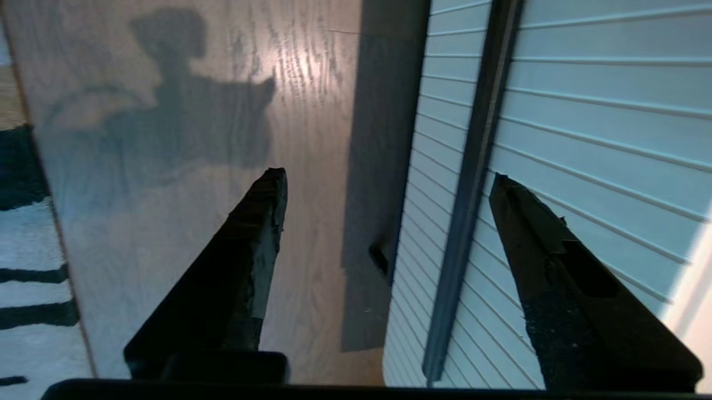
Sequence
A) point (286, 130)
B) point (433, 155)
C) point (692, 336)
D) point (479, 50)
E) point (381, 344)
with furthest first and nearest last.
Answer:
point (381, 344) → point (286, 130) → point (433, 155) → point (479, 50) → point (692, 336)

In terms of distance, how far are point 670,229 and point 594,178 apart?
0.150 ft

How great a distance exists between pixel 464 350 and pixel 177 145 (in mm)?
429

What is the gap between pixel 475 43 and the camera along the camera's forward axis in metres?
0.304

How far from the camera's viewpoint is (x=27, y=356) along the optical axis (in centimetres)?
52.0

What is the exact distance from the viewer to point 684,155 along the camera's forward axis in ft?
0.524

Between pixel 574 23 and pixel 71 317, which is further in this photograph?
pixel 71 317

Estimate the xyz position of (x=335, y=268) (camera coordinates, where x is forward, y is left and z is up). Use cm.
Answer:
(61.7, 3.9, -11.6)

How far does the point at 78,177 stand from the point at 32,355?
29.1 cm

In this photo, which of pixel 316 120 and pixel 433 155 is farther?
pixel 316 120

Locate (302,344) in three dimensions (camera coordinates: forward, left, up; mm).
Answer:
(657, 103, -263)

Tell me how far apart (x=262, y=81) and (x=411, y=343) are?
39.5 centimetres

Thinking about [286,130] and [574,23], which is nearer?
[574,23]

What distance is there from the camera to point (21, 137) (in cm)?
42.7

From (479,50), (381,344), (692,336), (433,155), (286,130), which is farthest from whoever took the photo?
(381,344)

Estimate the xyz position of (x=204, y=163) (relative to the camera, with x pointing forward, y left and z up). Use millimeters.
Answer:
(497, 213, 52)

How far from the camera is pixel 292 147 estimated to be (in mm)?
523

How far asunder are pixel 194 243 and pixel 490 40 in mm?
470

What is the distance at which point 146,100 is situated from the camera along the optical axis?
451 millimetres

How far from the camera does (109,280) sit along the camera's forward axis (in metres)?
0.515

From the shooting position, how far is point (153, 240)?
51.3 cm

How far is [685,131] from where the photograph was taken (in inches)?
6.26

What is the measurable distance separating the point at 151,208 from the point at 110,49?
20.6cm
